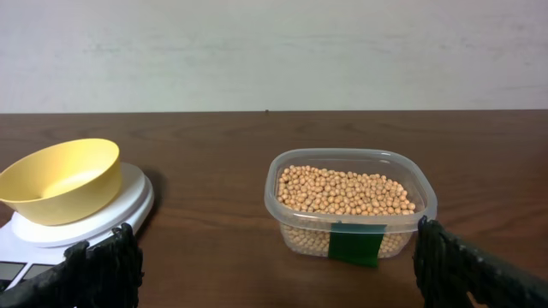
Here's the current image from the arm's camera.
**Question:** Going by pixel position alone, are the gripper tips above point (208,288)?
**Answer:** Yes.

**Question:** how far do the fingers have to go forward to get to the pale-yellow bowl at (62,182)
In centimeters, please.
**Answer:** Around 22.1cm to go.

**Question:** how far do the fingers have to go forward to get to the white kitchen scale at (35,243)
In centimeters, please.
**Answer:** Around 14.9cm to go.

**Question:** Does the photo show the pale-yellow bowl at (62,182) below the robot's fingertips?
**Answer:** No.

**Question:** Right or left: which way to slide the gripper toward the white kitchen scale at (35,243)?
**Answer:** I'm going with left.

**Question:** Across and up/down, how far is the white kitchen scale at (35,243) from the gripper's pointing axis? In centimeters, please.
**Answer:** Shift 24.7cm left and 13.5cm down.

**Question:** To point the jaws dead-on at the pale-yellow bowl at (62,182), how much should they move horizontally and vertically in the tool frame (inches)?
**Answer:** You'd move 10.3in left and 4.1in down.

